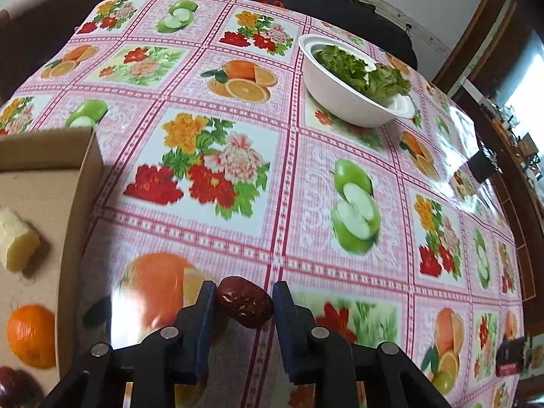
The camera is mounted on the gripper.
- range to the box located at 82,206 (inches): 4
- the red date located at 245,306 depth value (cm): 11
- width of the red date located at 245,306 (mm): 21
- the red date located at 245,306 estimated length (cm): 3
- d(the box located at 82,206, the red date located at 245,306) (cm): 10
